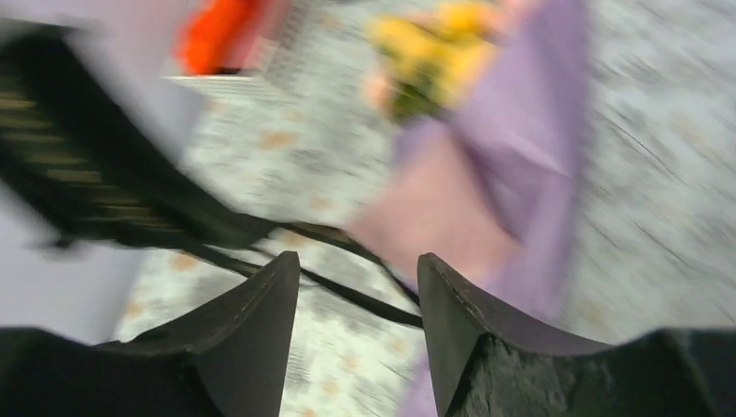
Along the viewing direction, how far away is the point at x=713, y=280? roughly 27.9 centimeters
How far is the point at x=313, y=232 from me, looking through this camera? roughly 52.0 centimeters
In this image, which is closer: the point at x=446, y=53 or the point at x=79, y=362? the point at x=79, y=362
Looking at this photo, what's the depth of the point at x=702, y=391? roughly 3.1 centimeters
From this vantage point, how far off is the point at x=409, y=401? roughly 34.0 centimeters
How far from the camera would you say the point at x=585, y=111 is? roughly 35.9 centimeters
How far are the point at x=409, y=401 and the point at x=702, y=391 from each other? roughly 34.2 centimeters
